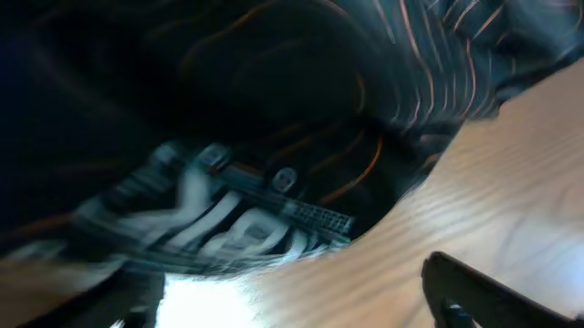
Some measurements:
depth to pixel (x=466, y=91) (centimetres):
16.6
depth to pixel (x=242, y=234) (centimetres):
10.3
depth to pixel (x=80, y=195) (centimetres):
7.8
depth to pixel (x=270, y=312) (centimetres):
12.3
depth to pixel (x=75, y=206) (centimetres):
7.8
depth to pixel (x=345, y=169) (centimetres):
13.1
